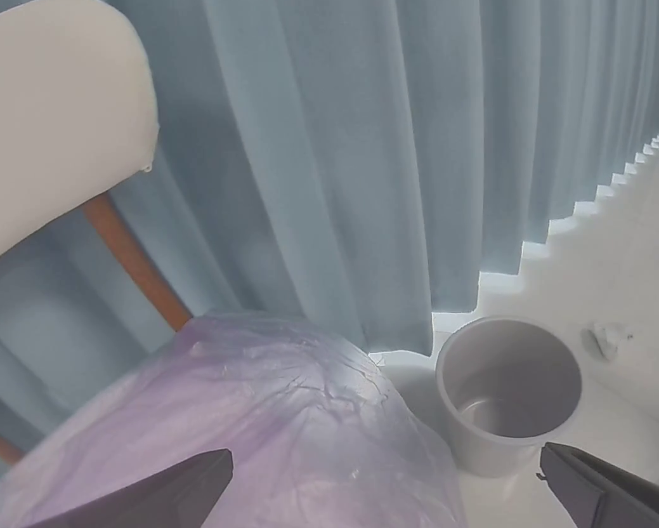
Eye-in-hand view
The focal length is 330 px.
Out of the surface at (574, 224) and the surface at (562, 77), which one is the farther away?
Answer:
The surface at (574, 224)
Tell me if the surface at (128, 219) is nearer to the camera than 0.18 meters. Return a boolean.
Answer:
False
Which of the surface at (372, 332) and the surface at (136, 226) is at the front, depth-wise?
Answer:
The surface at (136, 226)
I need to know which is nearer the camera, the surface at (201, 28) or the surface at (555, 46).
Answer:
The surface at (201, 28)
